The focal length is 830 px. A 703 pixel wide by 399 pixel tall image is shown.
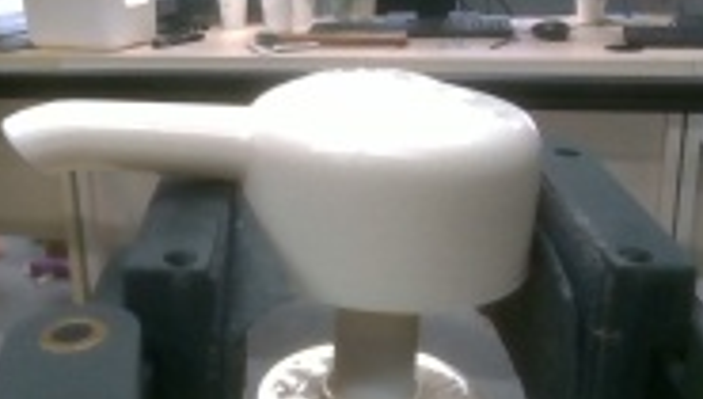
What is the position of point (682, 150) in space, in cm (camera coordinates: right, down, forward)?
(58.6, -9.0, 150.6)

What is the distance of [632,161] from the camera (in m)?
1.53

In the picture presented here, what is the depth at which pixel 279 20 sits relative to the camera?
1.81m

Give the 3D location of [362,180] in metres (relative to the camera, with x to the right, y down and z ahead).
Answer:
(0.001, -0.002, 0.081)

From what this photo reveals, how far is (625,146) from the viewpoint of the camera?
59.93 inches

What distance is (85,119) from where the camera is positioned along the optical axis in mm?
91

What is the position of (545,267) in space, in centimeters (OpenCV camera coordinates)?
(2.0, 0.7, 9.0)

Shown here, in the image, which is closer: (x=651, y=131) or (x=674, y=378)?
(x=674, y=378)

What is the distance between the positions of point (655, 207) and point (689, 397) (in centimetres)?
156.9

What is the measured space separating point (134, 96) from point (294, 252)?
106.9 centimetres

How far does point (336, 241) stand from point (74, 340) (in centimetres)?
2.7

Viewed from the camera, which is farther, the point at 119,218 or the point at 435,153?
the point at 119,218

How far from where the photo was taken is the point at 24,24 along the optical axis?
1697 millimetres

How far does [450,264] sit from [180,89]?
1.06 metres

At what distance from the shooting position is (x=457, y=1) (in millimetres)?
1954

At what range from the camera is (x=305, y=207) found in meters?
0.08

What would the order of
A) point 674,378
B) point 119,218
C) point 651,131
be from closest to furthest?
point 674,378
point 651,131
point 119,218

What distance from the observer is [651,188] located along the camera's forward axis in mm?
1543

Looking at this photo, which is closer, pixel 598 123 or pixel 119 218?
pixel 598 123

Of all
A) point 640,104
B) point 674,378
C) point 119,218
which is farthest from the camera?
point 119,218

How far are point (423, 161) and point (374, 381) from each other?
0.03m

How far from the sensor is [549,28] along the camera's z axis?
1650 mm
